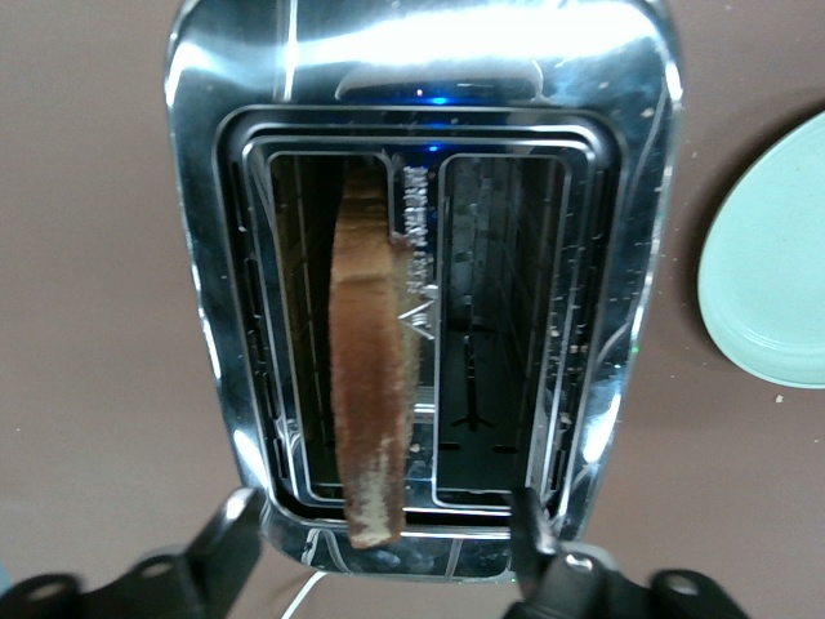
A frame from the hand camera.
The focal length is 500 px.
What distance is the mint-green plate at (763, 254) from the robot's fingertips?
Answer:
31.0 cm
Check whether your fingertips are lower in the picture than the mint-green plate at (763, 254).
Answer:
yes
